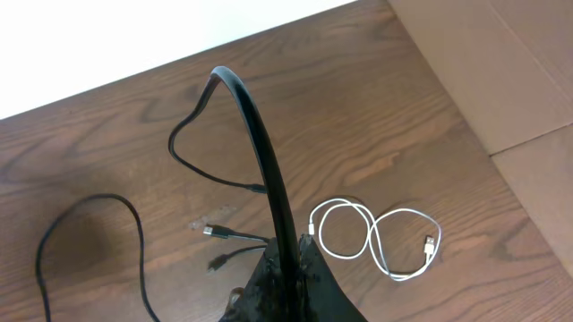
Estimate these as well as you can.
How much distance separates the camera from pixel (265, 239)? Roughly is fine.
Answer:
0.47 m
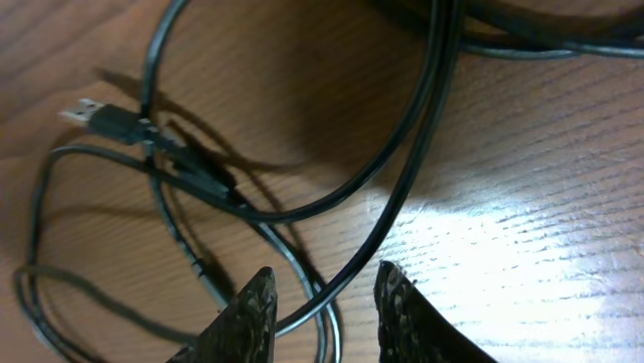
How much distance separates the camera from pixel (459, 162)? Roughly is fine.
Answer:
0.11 m
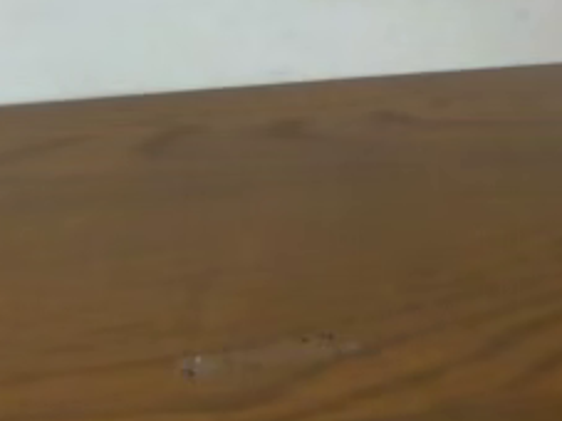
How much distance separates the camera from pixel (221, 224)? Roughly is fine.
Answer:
0.46 m
